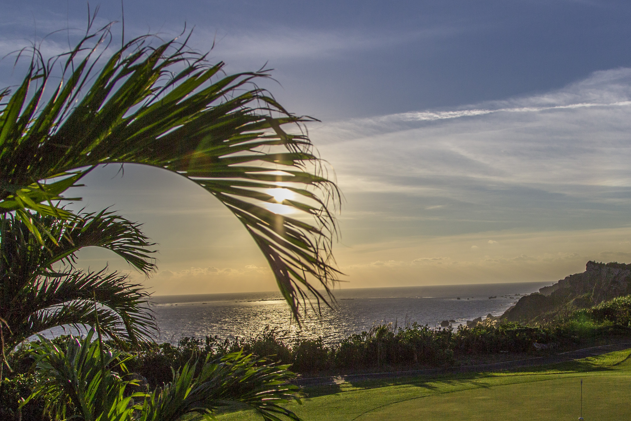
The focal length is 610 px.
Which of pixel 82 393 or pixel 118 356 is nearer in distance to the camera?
pixel 82 393

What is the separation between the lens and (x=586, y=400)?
27.2 ft

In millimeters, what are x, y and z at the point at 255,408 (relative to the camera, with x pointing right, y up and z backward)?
(-338, -1168, -3648)

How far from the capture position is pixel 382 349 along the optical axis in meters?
14.5

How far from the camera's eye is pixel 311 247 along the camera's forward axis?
2.42 metres

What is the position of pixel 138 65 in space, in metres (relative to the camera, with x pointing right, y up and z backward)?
(-0.59, 0.49, -2.32)

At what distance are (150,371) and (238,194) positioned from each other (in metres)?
11.5

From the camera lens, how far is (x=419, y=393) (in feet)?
34.2

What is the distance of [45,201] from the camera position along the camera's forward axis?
2252 mm

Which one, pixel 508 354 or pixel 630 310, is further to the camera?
pixel 630 310

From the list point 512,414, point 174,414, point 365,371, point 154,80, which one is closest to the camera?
point 154,80

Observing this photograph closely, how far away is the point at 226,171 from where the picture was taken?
2357mm

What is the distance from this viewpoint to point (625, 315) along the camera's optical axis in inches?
710

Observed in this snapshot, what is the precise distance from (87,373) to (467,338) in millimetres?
12963

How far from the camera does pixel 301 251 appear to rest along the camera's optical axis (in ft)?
7.95

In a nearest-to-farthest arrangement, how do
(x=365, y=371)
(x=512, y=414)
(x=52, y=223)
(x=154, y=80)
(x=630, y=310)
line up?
(x=154, y=80) → (x=52, y=223) → (x=512, y=414) → (x=365, y=371) → (x=630, y=310)

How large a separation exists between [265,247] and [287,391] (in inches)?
62.6

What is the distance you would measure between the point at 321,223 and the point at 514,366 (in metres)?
12.7

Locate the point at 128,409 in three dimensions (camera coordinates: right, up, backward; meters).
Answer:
(-1.01, -1.11, -3.55)

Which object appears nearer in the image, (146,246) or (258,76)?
(258,76)

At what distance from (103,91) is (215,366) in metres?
1.88

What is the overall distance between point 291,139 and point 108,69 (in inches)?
25.7

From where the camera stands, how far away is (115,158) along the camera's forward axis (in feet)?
7.97
